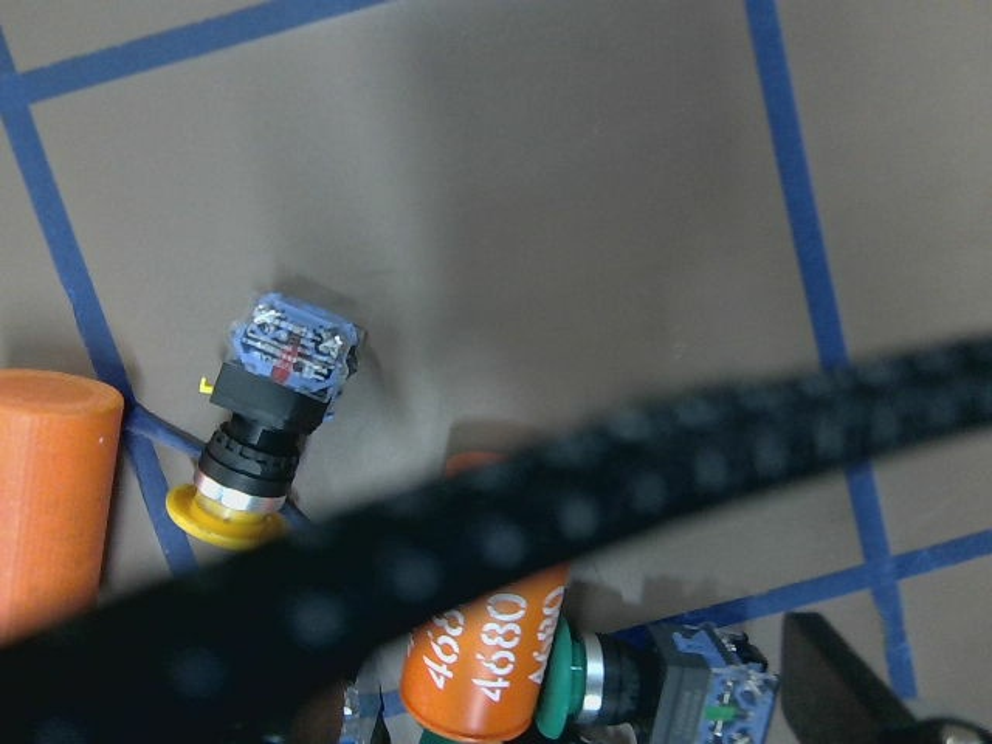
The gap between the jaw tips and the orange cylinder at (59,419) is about 15.4 cm.
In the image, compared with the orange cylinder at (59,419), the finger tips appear lower.
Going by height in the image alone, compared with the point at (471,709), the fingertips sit higher.
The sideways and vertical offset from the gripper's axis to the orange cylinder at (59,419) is 14.0 cm left and 3.9 cm up.
